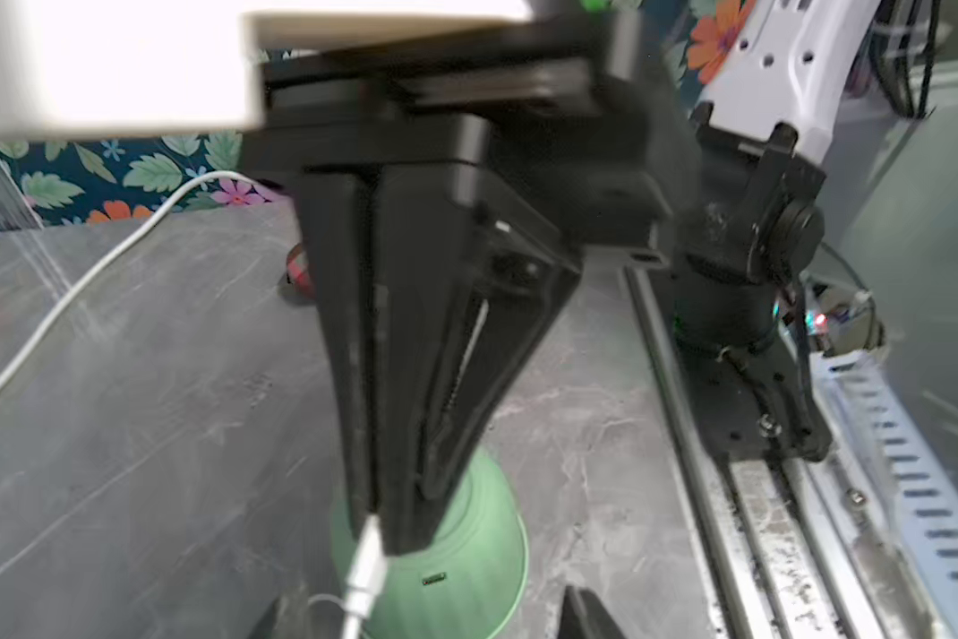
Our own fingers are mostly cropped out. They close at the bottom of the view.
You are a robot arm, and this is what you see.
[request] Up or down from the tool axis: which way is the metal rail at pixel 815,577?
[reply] down
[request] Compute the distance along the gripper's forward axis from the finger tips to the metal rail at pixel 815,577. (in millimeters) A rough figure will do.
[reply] 155
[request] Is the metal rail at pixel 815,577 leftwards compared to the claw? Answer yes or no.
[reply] No.
